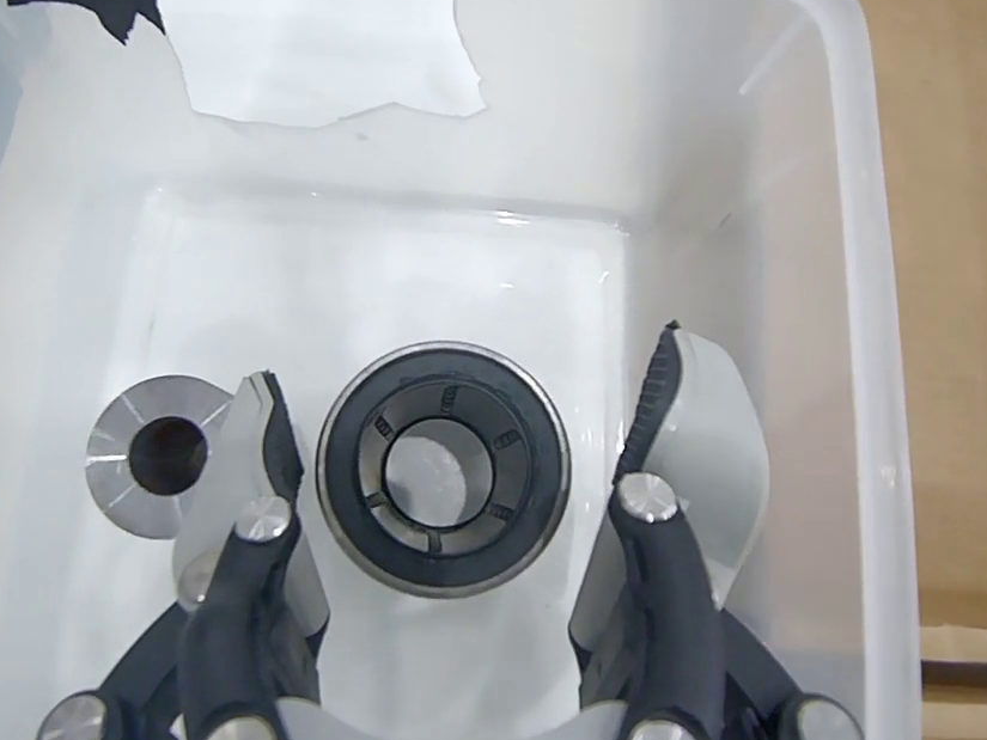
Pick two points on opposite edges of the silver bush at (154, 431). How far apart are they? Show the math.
Physical span ≈ 3.7 cm
Endpoints: (116, 525), (178, 375)
Span in pixels = √((178 - 116)² + (525 - 375)²) = 162 px
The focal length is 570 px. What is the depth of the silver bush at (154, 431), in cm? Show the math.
Depth = focal length × physical span / span in pixels = 570 × 3.7 / 162 = 13.0 cm
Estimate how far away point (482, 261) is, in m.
0.20
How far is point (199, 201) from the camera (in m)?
0.20
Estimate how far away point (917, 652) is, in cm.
8.7
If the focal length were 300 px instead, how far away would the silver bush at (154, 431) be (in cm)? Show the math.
Depth = focal length × physical span / span in pixels = 300 × 3.7 / 162 = 6.9 cm
